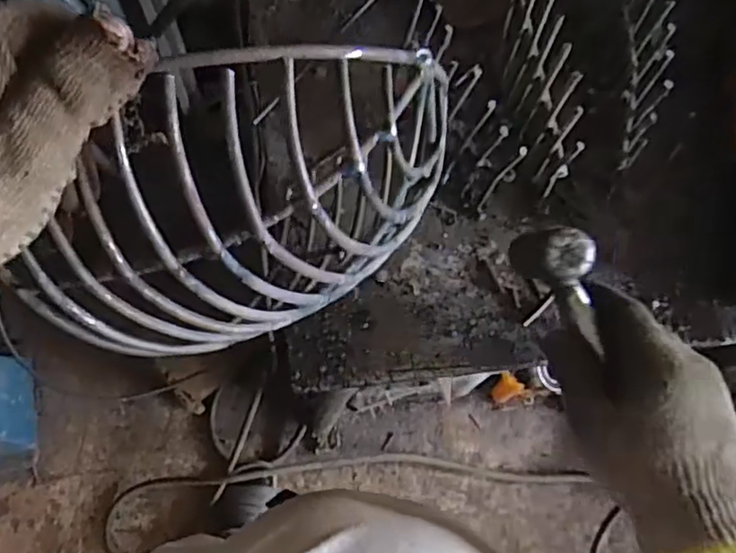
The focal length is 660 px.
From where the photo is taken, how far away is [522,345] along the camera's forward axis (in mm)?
469

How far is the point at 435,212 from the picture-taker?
0.496m

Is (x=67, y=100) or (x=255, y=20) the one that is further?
(x=255, y=20)

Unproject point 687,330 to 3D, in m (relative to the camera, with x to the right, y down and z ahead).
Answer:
(0.224, 0.038, 0.483)

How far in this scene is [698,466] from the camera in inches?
14.25

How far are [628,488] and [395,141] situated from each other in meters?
0.235

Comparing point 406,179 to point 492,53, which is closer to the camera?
point 406,179

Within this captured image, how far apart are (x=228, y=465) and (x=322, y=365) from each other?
0.879m

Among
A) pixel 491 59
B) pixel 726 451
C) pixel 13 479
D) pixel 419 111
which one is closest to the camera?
pixel 419 111

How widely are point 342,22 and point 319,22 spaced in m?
0.019

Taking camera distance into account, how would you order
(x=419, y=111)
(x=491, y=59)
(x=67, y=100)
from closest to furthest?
1. (x=67, y=100)
2. (x=419, y=111)
3. (x=491, y=59)

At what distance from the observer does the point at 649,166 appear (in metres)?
0.524

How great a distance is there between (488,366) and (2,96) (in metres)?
0.347

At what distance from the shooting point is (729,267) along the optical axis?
0.494 meters

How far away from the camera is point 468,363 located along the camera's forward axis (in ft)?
1.513

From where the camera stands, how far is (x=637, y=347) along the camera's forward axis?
1.264 ft

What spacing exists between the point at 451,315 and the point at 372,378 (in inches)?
2.89

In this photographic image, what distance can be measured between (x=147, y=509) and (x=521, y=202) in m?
1.024

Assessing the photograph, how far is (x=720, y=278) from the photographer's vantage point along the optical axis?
1.628ft

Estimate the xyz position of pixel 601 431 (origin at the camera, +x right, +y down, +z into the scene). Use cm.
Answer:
(12.9, 8.6, 37.9)

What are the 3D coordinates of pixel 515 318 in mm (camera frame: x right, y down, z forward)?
(103, 29, 475)

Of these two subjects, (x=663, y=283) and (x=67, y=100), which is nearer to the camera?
(x=67, y=100)

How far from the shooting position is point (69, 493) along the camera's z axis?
122.2 cm
